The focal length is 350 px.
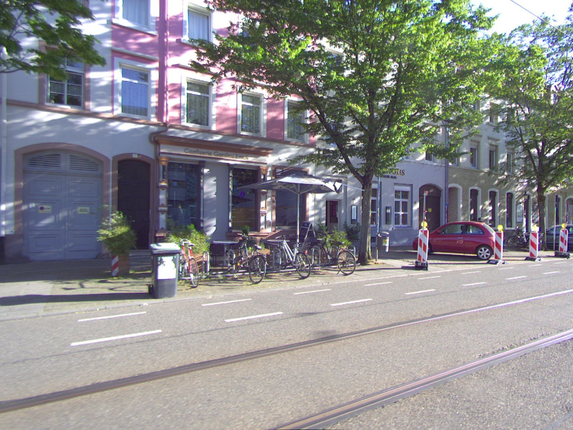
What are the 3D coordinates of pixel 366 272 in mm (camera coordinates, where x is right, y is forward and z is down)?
(2385, 10336, 1651)

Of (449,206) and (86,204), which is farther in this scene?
(449,206)

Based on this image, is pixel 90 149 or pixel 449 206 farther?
pixel 449 206

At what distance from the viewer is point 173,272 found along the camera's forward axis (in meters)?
7.36

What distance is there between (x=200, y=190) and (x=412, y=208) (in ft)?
40.3

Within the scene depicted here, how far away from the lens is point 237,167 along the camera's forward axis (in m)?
15.1

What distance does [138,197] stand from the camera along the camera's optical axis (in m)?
13.4

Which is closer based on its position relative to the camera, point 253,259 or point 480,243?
point 253,259

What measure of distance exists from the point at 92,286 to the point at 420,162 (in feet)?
58.7

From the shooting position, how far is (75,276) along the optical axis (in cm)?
939

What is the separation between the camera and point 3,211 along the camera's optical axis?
37.4ft

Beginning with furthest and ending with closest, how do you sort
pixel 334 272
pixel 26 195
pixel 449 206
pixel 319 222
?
1. pixel 449 206
2. pixel 319 222
3. pixel 26 195
4. pixel 334 272

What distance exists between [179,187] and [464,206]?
1771 centimetres

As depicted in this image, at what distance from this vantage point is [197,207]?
14256mm

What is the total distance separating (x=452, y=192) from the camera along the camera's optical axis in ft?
74.1

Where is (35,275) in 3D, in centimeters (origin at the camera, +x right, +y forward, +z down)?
(-651, 965, 152)

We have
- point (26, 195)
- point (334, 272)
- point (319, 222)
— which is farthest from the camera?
point (319, 222)

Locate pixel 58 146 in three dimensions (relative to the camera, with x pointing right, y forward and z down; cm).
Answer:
(-742, 1207, -215)

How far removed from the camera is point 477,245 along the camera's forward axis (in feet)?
46.2

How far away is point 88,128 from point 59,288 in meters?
6.39

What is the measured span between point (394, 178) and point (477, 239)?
631 cm

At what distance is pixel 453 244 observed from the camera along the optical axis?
14698 mm

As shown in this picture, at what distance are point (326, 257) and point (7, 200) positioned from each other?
394 inches
